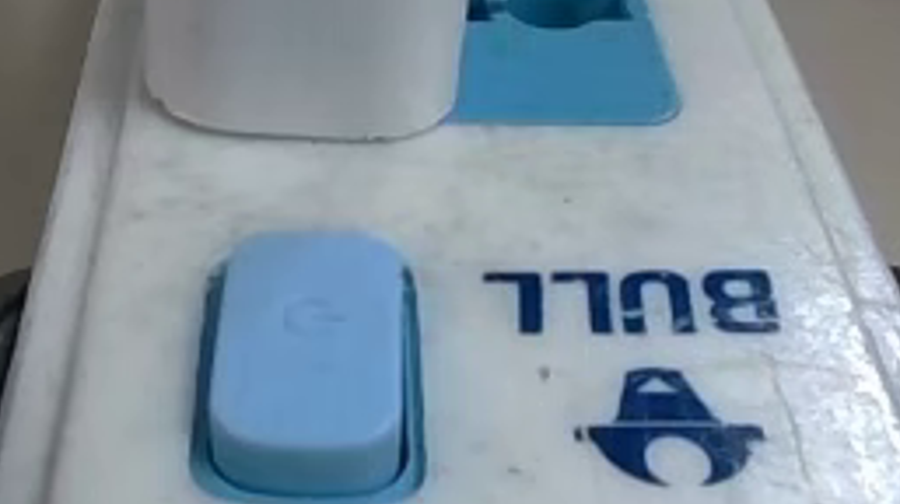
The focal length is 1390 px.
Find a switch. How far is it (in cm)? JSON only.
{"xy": [306, 383], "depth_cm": 7.7}
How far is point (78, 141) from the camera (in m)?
0.099
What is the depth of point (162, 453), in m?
0.076
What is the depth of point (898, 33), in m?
0.180
